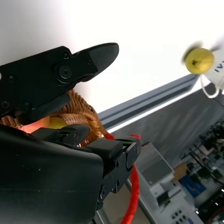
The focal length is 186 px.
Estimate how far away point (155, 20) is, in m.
0.291
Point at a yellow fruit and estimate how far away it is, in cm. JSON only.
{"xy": [199, 60], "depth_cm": 39.3}
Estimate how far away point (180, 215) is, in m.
2.374
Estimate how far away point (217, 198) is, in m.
4.196
